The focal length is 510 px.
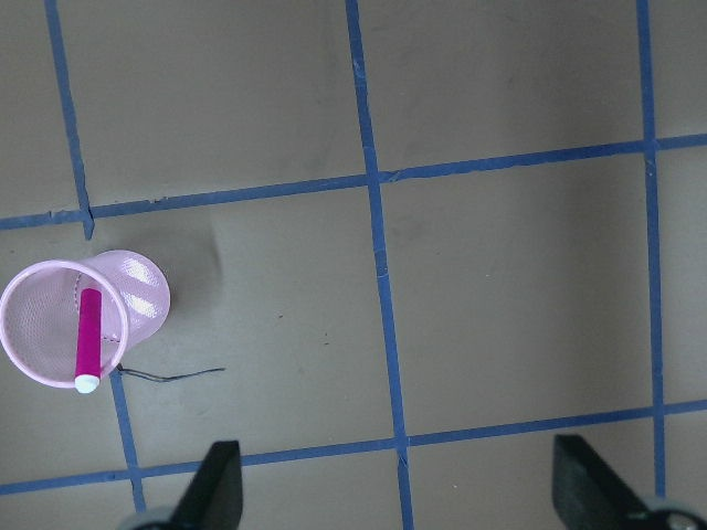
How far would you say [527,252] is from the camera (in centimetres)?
45.0

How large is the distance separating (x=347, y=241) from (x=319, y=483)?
8.93 inches

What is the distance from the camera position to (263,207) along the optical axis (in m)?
0.44

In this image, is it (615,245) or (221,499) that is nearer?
(221,499)

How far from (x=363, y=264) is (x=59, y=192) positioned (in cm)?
26.7

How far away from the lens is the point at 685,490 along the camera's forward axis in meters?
0.48

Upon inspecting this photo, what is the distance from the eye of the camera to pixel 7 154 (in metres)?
0.43

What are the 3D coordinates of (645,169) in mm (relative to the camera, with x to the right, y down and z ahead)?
(250, -82, 442)

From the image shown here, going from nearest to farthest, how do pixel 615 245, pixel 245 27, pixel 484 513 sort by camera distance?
pixel 245 27 → pixel 615 245 → pixel 484 513

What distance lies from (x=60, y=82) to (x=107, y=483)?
1.173 feet

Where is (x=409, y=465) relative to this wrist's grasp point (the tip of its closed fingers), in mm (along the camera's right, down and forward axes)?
(38, 128, 316)

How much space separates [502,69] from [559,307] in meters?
0.21

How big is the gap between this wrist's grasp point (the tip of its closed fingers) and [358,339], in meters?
0.30

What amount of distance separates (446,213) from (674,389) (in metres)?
0.27

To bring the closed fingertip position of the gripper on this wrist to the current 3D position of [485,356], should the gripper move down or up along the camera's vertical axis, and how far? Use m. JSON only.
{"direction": "down", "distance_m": 0.024}

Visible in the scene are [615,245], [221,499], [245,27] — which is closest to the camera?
[221,499]

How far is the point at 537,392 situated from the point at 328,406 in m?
0.19

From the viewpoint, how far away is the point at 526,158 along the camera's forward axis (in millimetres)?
439

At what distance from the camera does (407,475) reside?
0.48m

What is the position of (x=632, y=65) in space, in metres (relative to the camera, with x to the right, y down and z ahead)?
(0.232, -0.168, 0.430)

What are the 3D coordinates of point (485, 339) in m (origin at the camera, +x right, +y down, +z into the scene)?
(0.116, 0.067, 0.461)

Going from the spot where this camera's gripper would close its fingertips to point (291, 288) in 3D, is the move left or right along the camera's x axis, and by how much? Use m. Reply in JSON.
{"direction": "left", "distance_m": 0.069}

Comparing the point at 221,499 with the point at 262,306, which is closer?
the point at 221,499

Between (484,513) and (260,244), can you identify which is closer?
(260,244)

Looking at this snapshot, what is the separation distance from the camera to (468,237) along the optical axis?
0.45m

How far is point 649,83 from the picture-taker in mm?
432

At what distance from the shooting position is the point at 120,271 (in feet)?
1.28
